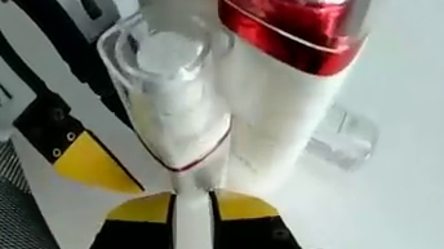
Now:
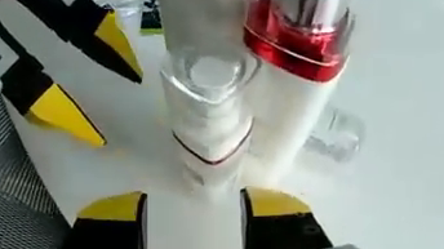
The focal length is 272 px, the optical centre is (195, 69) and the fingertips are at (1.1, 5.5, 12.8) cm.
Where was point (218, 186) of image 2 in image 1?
[193, 198]
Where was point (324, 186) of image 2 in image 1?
[326, 197]
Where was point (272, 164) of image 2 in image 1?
[266, 171]
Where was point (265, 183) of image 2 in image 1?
[250, 191]
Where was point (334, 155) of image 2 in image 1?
[341, 163]
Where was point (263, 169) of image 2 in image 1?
[254, 177]
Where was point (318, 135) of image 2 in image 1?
[323, 139]
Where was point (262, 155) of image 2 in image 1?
[252, 161]
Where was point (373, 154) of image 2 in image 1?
[385, 162]
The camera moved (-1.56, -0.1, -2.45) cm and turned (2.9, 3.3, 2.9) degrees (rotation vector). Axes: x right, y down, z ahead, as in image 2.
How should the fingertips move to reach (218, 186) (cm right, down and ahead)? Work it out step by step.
In image 1: (193, 198)
Lens distortion: large, but it mostly cancels out here
Corrected for the turn = (193, 198) rotated by (-2.9, -3.3, -2.9) degrees = (184, 216)
Shift in x = 184 - 218 = -34 px
Pixels from centre = 184 - 195 = -11 px
Depth = (focal length * move right - pixels from centre * move ahead) / shift = (272 * (-1.56) - (-11) * (-2.45)) / (-34) = (-424.32 - 26.95) / (-34) = -451.27 / (-34) = 13.3 cm
Right of the camera: about 1.2 cm
Down from the camera: about 6.1 cm
From the fingertips = (right, down, depth) - fingertips = (1.2, 6.1, 13.3) - (1.1, 5.5, 12.8) = (0.1, 0.6, 0.5) cm
Between the fingers? maybe
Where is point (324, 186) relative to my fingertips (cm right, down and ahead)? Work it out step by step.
In image 1: (326, 197)
Lens distortion: large, but it mostly cancels out here
Corrected for the turn = (326, 197) rotated by (-2.9, -3.3, -2.9) degrees = (317, 204)
Shift in y = 204 - 186 = 18 px
Pixels from centre = 204 - 69 = 135 px
Depth = (focal length * move down - pixels from centre * move ahead) / shift = (272 * (-0.1) - 135 * (-2.45)) / 18 = (-27.2 - (-330.75)) / 18 = 303.55 / 18 = 16.9 cm
Right of the camera: about 9.4 cm
Down from the camera: about 8.5 cm
From the fingertips = (right, down, depth) - fingertips = (9.4, 8.5, 16.9) - (1.1, 5.5, 12.8) = (8.3, 3.0, 4.1) cm
Between the fingers? no
